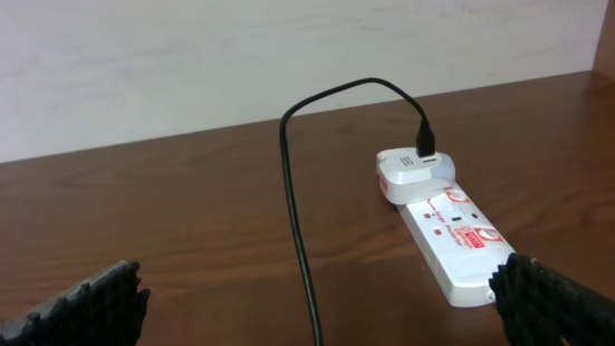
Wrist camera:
Which lies at a shorter distance from the camera: the surface at column 213, row 334 or the surface at column 85, row 298? The nearer one is the surface at column 85, row 298.
What is the direct line distance between the surface at column 85, row 298 and the surface at column 29, row 185? (in inches) My estimate is 23.2 in.
If I'm looking through this camera, how far away is the surface at column 29, row 185? (in inches) Roughly 21.1 in from the viewpoint.
Which of the surface at column 606, row 118 or the surface at column 94, row 286 is the shorter distance from the camera? The surface at column 94, row 286, by the look of it.
What is the depth value of the surface at column 54, row 38? (in inches) Depth: 20.3 in.
Please tell me the depth of the surface at column 90, row 119 as seen from the camera. (in inches) 23.1 in, roughly.
Based on this photo, what's the distance between the surface at column 54, row 38 and the surface at column 606, row 118? (in inches) 31.1 in
